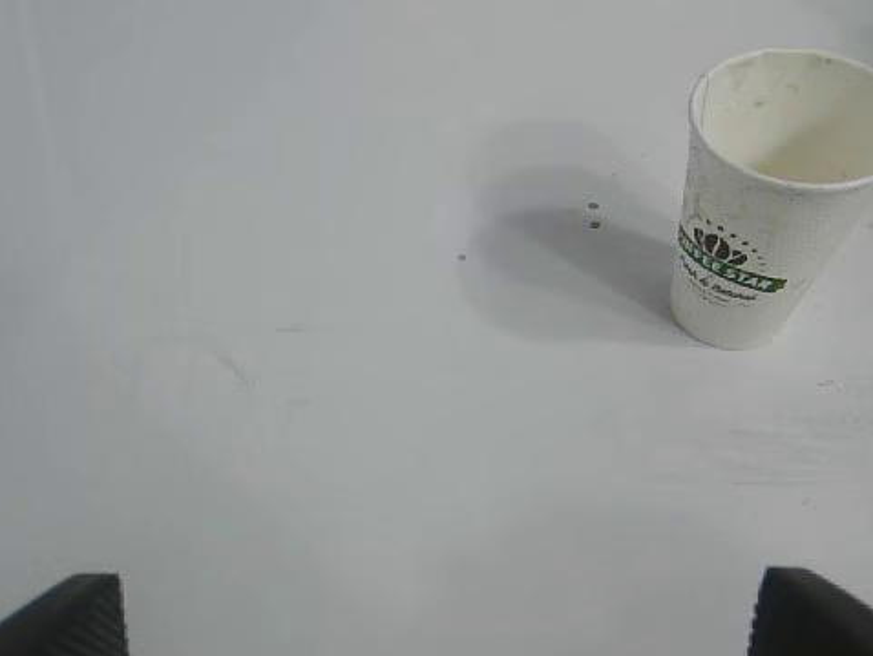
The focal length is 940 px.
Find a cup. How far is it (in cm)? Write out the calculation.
Pixel: (799, 132)
Edges: (670, 296), (847, 61)
Apparent size = sqrt((847 - 670)**2 + (296 - 61)**2) = 294 px
Physical size ~ 12.2 cm
Depth = focal length * physical size / apparent size = 940 * 12.2 / 294 = 39.0 cm
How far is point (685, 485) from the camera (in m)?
0.407
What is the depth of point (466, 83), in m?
0.557
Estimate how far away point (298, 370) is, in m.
0.441
